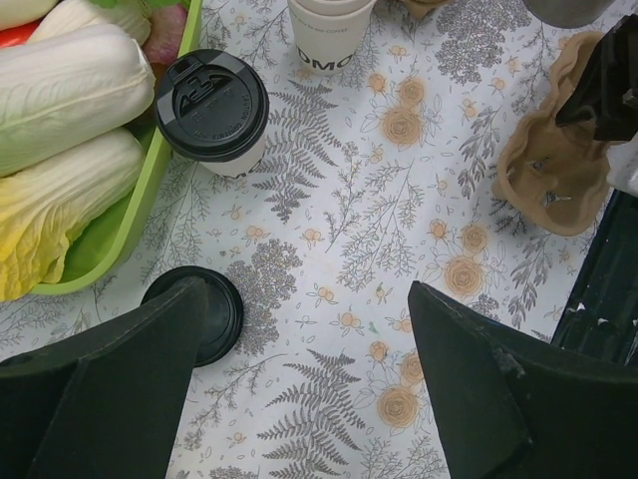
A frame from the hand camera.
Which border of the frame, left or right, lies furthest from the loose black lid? Right.
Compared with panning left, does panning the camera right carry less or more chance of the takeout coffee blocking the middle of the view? Less.
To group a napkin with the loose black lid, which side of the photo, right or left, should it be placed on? Left.
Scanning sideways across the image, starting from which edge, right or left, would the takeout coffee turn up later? Right.
